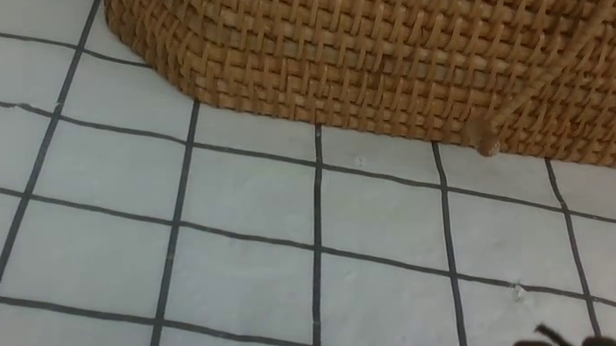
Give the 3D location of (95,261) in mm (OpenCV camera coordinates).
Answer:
(-65, 27, 242)

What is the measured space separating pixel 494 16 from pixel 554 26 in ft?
0.070

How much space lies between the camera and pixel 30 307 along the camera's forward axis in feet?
0.740

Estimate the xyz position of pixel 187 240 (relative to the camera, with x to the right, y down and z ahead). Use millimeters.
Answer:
(-39, 22, 257)

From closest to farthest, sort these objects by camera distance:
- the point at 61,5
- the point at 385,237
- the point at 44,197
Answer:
the point at 44,197, the point at 385,237, the point at 61,5

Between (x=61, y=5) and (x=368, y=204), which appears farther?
(x=61, y=5)

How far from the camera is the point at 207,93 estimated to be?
0.300 meters

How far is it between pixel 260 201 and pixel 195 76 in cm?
5.5

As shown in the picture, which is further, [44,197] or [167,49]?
[167,49]

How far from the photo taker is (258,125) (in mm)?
305

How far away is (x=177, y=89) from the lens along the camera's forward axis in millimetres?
306

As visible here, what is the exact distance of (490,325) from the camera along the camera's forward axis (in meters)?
0.265

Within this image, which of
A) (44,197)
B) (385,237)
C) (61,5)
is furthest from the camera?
(61,5)

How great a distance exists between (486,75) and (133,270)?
0.146 metres

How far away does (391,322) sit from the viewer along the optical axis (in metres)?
0.255

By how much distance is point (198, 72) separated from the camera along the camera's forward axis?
294 millimetres

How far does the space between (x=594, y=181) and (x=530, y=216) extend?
1.67 inches

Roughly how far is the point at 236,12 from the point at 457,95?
0.089 metres

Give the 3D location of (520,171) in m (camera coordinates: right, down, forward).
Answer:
(0.084, -0.001, 0.326)

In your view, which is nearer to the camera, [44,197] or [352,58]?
[44,197]

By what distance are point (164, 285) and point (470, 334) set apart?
0.099m

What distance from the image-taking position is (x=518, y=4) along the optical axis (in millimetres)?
279

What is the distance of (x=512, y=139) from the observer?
325 mm
